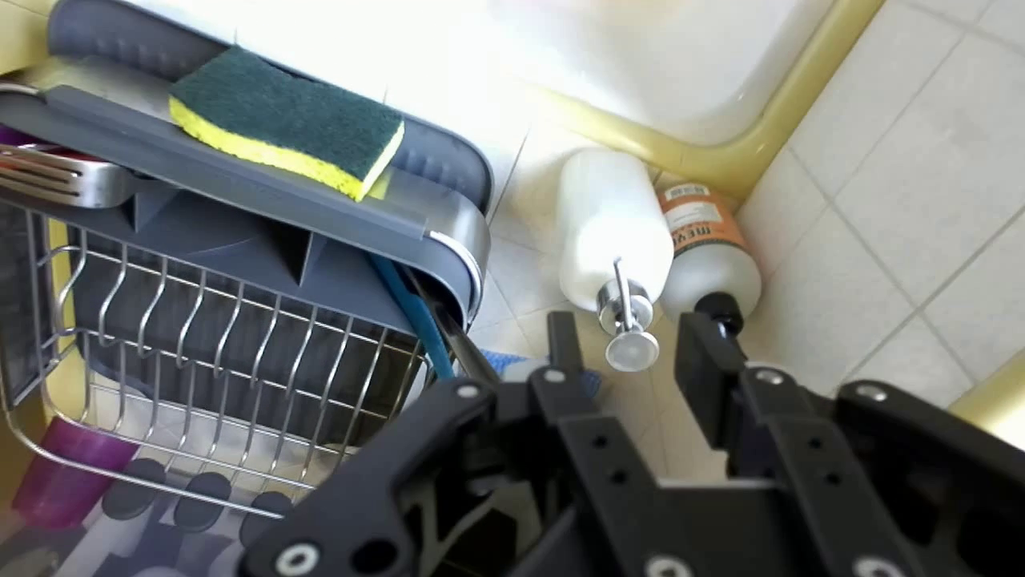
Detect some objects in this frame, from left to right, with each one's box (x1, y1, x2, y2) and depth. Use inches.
- metal fork: [0, 144, 142, 208]; 11.9 in
- metal dish rack: [4, 209, 428, 518]; 21.6 in
- purple plastic cup: [12, 417, 138, 530]; 21.2 in
- white sink: [126, 0, 834, 145]; 17.3 in
- green yellow sponge: [170, 47, 404, 201]; 13.2 in
- white soap dispenser: [557, 149, 673, 372]; 13.8 in
- clear bottle orange label: [659, 183, 747, 257]; 16.3 in

